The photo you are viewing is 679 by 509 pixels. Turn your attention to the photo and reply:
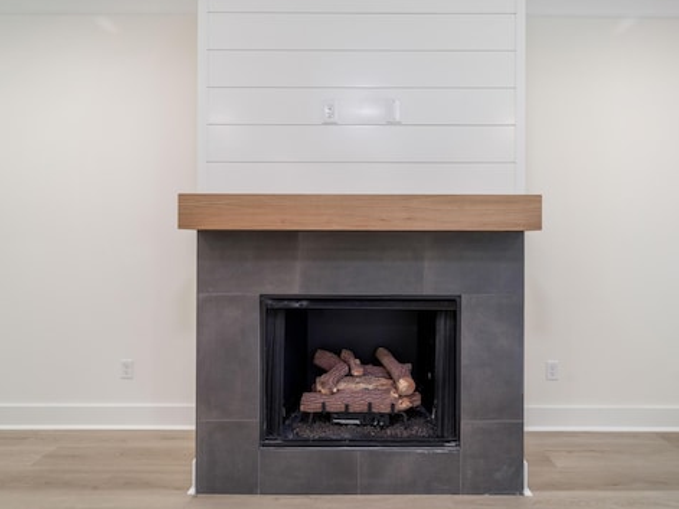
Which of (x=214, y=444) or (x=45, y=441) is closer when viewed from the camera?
(x=214, y=444)

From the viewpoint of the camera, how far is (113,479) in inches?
93.1

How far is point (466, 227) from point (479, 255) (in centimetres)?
19

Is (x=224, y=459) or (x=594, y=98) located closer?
(x=224, y=459)

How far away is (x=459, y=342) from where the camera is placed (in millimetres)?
2178

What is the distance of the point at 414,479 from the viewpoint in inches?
85.6

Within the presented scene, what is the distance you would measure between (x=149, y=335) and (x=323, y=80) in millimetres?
1752

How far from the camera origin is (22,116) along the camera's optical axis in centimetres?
300

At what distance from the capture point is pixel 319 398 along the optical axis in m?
2.39

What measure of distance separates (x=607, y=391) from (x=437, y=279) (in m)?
1.45

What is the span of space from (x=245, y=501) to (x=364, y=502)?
479mm

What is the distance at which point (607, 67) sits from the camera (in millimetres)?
2808

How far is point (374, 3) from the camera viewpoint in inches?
86.1

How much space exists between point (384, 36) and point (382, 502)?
193 cm

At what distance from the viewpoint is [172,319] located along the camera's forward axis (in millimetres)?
2990

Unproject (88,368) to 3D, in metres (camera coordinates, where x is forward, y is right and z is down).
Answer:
(3.01, -1.40, 0.64)

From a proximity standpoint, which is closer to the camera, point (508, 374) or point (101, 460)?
point (508, 374)

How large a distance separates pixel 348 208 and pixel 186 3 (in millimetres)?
1729

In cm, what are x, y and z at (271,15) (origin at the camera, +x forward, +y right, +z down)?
(221, -29, -102)

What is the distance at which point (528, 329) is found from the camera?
113 inches

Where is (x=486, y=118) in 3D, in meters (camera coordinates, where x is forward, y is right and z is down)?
(2.17, 0.63, -0.58)
